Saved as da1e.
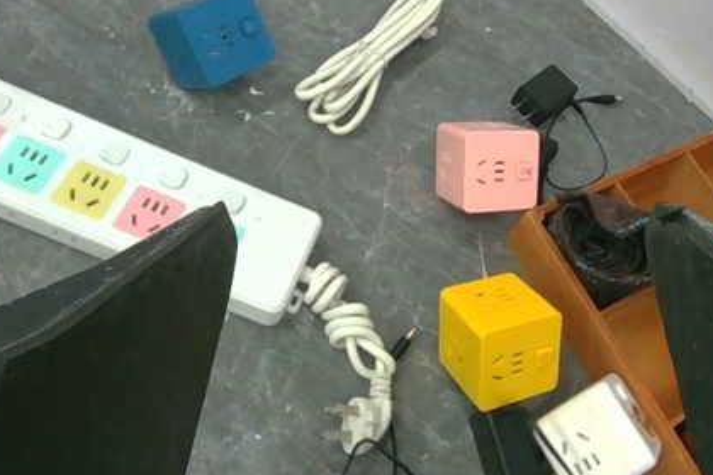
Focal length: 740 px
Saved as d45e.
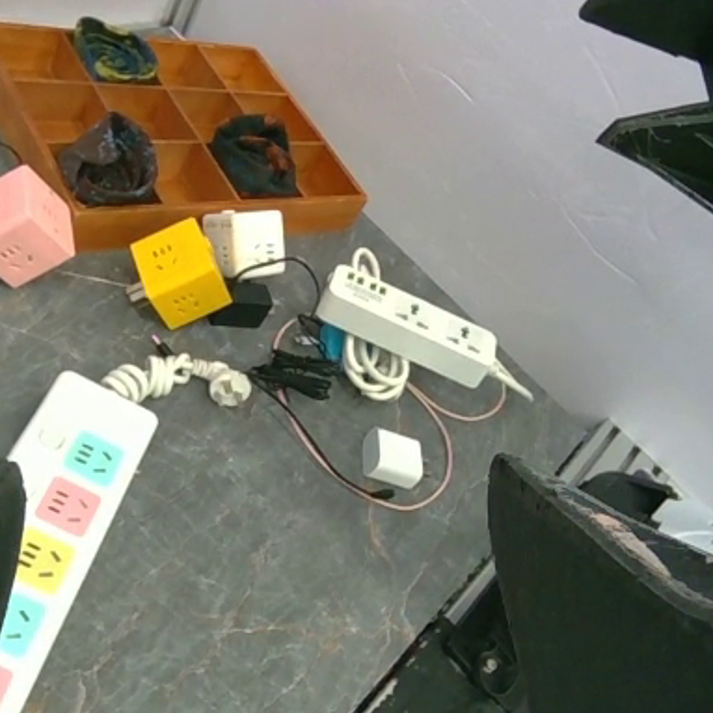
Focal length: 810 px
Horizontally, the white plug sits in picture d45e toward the left.
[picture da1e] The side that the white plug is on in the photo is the right.
